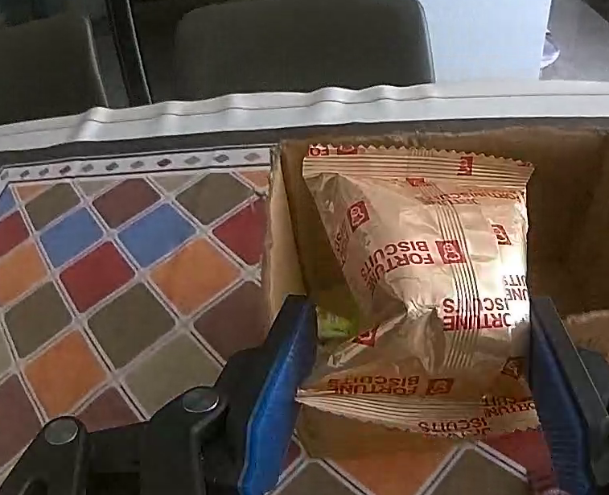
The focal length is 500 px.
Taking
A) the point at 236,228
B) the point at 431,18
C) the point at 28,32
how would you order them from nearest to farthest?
the point at 236,228 < the point at 28,32 < the point at 431,18

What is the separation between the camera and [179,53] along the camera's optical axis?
0.654m

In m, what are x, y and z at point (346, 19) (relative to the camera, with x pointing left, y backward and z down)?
(-0.049, -0.629, -0.311)

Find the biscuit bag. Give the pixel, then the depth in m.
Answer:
[423,278], 0.107 m

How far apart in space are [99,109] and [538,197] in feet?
2.000

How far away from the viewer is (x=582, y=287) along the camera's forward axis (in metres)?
0.353

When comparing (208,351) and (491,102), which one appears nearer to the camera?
(208,351)

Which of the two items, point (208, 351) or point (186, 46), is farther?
point (186, 46)

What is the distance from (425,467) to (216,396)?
25.7 centimetres

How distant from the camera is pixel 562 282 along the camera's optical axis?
1.203 feet

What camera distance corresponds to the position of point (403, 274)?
10.8 centimetres

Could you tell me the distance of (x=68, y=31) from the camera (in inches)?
28.40

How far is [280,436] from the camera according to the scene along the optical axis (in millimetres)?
95

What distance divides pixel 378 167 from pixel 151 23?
3.131 metres

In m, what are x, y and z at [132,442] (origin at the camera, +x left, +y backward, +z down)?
(0.033, -0.083, 0.036)

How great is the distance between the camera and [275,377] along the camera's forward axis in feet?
0.316

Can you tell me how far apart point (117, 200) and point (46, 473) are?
1.625ft

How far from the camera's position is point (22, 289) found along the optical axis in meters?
0.448
